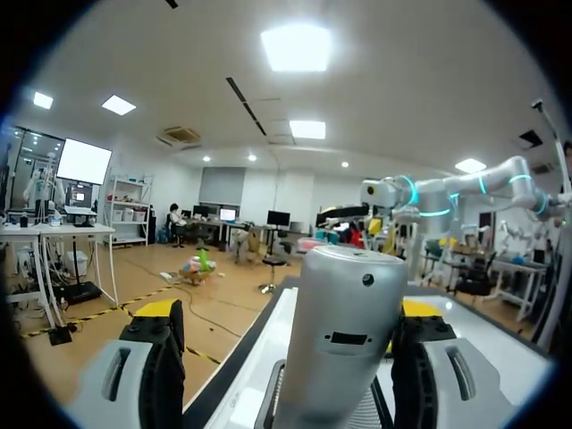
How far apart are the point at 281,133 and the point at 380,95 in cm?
199.1

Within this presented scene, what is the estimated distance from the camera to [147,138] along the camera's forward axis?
10.464 ft

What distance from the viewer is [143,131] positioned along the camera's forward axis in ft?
9.287

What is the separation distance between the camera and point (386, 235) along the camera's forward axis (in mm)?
4272

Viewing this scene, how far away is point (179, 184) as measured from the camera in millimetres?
4799

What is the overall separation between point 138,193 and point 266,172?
3471 millimetres

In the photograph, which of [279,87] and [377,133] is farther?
[377,133]

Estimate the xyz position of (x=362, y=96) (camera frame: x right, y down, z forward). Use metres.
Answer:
(0.916, -1.582, 1.907)

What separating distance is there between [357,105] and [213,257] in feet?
12.616

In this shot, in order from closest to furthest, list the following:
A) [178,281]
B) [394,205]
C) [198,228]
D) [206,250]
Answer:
1. [394,205]
2. [178,281]
3. [206,250]
4. [198,228]

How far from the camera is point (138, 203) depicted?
3367mm

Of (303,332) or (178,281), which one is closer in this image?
(303,332)

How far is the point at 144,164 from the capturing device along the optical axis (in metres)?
3.478

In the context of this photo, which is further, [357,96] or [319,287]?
[357,96]

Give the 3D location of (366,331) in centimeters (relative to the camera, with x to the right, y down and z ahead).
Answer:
(2.8, 4.1, 5.8)

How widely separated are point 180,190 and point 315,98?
4.586 meters

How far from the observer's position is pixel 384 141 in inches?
115.31

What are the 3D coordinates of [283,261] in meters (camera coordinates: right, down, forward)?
(-0.090, 0.545, 2.518)

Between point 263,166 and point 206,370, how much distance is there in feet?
16.125

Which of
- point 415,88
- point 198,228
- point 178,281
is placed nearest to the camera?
point 415,88

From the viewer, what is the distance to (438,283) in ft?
8.903

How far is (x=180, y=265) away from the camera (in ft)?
9.230

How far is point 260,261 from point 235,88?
123.36 inches
